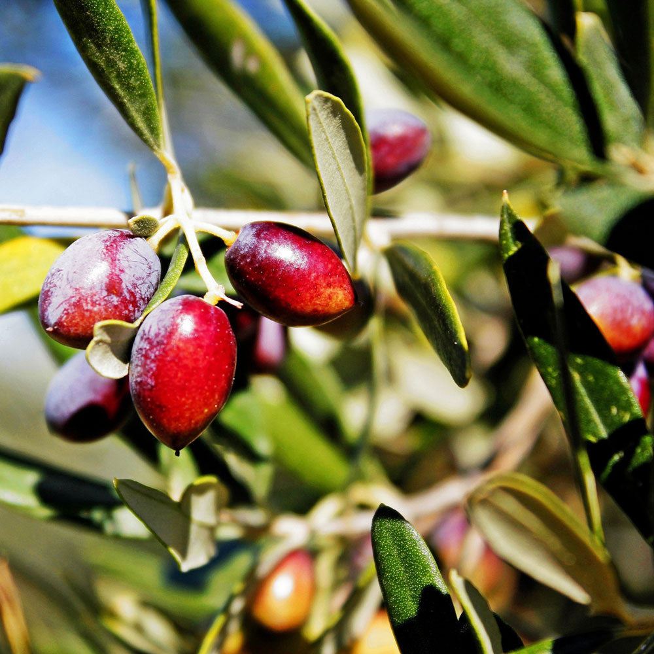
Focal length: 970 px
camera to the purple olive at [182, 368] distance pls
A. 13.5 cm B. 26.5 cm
A
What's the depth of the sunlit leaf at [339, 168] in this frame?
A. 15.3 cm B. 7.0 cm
A
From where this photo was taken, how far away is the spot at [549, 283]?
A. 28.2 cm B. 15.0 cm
B
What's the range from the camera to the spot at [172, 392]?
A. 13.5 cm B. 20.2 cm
A
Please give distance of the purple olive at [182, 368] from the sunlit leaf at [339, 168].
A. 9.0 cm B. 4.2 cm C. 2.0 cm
B
